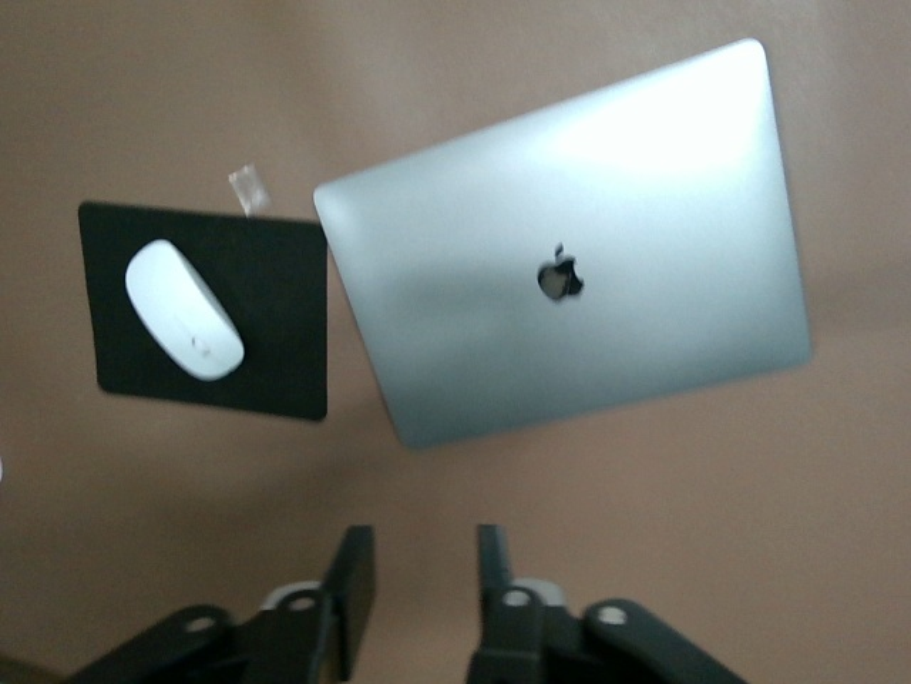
Prompt: What is the forward (approach-axis) distance from the jaw tips to the laptop seen at column 584, row 255?
Response: 0.224 m.

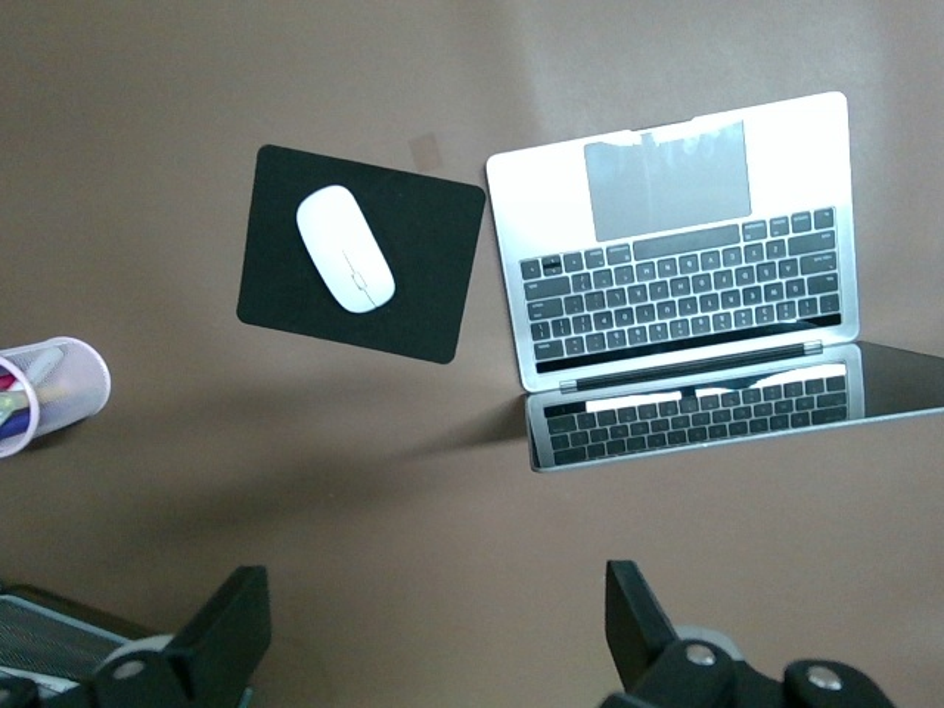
Prompt: What is the forward (approach-axis) distance from the jaw tips to the laptop seen at column 680, row 254?
Response: 0.344 m.

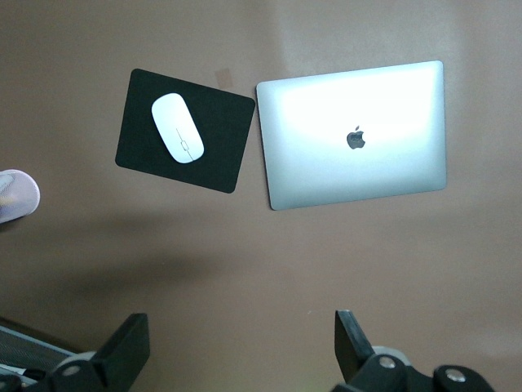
Prompt: What is the forward (approach-axis) distance from the jaw tips to the laptop seen at column 354, row 135?
Response: 0.370 m.

